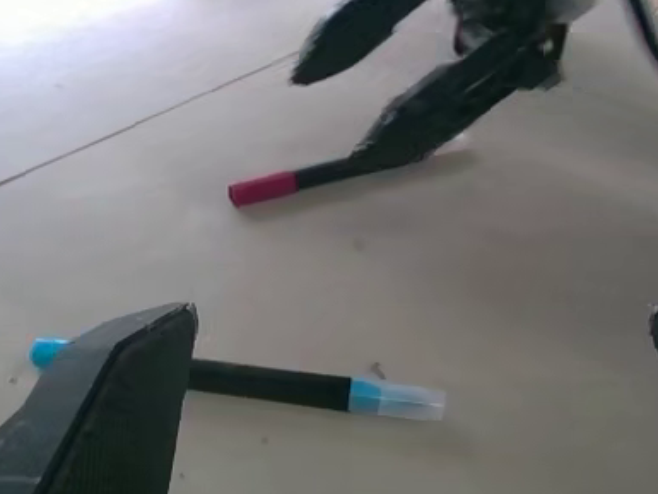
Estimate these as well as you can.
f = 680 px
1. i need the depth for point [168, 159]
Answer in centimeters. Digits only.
34.3
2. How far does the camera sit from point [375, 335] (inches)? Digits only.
9.9
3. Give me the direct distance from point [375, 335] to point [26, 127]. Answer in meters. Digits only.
0.229
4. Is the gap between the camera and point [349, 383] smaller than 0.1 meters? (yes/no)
No.
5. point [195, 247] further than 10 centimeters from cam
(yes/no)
Yes.
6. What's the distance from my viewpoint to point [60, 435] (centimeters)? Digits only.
6.4
